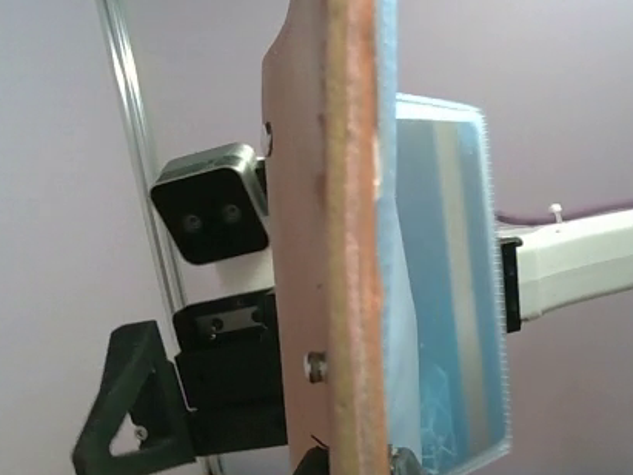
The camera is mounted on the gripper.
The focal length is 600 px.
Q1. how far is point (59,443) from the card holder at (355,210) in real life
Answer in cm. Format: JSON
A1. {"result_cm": 89.6}

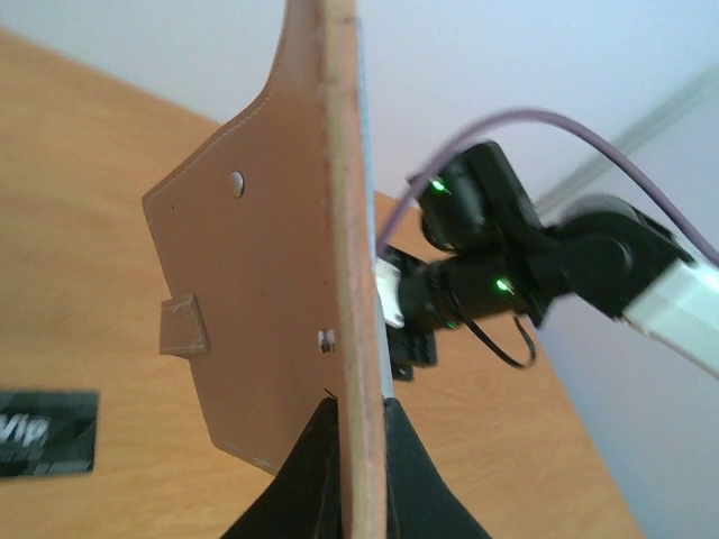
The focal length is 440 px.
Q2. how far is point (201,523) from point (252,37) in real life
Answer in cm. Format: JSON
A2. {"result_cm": 49.0}

